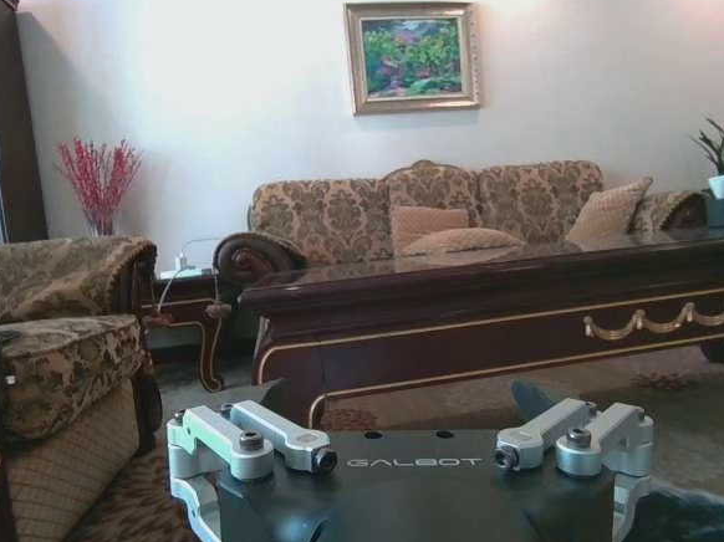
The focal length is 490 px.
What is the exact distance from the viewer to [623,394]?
154.9cm

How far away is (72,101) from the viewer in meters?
2.786

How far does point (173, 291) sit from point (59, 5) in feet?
6.358

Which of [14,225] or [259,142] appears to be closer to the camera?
[14,225]

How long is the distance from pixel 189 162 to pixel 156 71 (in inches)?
21.56

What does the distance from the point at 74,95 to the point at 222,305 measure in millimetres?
1704

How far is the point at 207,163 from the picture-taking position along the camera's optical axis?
2887mm

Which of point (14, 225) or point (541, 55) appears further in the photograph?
point (541, 55)

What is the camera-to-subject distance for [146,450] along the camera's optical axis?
1484 millimetres

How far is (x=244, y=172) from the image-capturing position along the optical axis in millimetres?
2915

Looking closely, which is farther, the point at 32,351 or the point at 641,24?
the point at 641,24

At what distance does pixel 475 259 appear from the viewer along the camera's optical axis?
950 mm

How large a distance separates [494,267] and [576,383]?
42.75 inches

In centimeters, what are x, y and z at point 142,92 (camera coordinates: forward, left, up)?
(283.2, 125.8, 102.5)

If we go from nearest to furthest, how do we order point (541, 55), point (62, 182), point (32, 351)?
point (32, 351), point (62, 182), point (541, 55)

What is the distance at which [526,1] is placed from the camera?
10.191 feet

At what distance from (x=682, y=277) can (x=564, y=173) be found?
207.2cm

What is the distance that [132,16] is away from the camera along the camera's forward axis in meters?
2.816

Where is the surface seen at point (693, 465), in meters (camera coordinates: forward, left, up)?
(1.070, -0.745, -0.438)

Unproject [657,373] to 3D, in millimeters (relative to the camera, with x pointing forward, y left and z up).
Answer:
(1717, -1059, -368)

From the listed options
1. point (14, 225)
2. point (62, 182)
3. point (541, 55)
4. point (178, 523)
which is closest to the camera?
point (178, 523)

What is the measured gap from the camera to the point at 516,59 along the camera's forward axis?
3105 mm

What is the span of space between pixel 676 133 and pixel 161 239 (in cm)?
338.6
